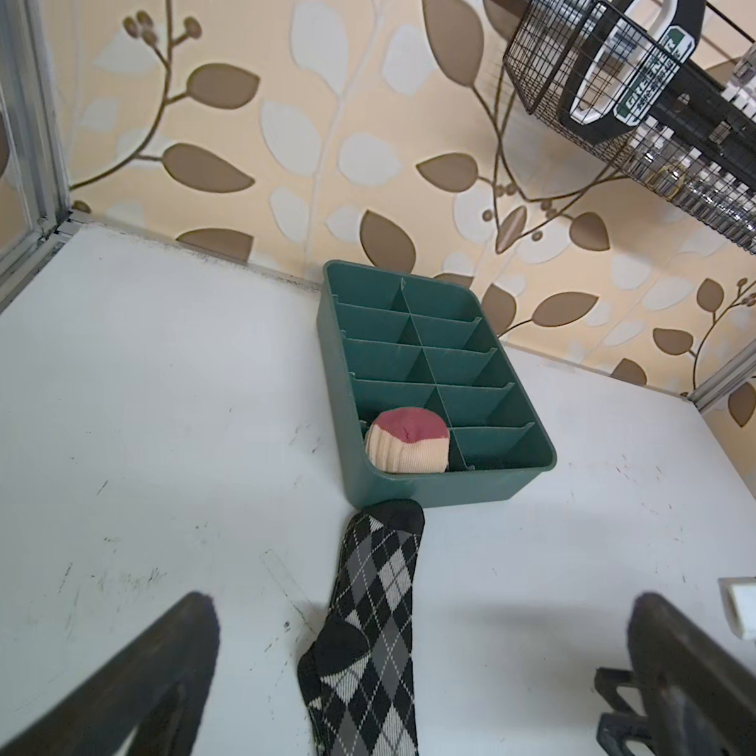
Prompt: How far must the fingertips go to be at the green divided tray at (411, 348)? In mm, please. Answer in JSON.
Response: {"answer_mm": 442}

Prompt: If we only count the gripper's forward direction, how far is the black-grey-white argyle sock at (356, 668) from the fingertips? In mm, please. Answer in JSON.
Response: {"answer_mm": 142}

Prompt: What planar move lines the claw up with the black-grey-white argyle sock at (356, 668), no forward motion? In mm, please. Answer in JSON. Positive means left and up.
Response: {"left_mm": 52, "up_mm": -253}

